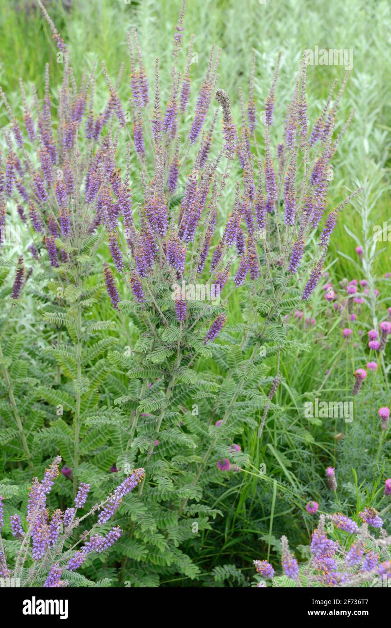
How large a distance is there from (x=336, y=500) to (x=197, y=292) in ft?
4.08

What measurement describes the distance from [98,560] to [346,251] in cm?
308

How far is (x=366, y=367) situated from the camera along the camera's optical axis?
13.3 ft

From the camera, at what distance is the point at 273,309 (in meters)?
2.77

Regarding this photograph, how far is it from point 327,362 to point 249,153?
64.5 inches

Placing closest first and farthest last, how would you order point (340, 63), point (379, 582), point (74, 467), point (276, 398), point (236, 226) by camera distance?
1. point (379, 582)
2. point (236, 226)
3. point (74, 467)
4. point (276, 398)
5. point (340, 63)

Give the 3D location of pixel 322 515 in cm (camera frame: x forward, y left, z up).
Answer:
(196, -38, -60)

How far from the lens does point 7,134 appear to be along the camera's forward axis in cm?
309

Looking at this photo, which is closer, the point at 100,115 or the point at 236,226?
the point at 236,226

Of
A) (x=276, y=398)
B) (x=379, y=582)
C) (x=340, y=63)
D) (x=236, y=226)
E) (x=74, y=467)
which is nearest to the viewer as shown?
(x=379, y=582)

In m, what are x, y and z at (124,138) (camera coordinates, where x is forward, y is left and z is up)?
(5.90, 0.64, 1.59)

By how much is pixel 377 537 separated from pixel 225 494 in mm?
749

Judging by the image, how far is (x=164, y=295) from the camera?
257cm

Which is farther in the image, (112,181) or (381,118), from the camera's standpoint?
(381,118)

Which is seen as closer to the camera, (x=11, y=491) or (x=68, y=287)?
(x=11, y=491)

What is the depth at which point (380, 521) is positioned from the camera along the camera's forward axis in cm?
227

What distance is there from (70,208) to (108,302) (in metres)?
1.21

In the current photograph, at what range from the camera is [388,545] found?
94.3 inches

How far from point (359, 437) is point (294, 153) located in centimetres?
155

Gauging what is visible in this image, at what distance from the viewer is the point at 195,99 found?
6164mm

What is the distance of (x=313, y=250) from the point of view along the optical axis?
209 inches

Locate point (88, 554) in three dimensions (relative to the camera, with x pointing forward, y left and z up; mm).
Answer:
(2574, 421, -945)

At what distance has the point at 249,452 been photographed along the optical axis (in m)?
3.36
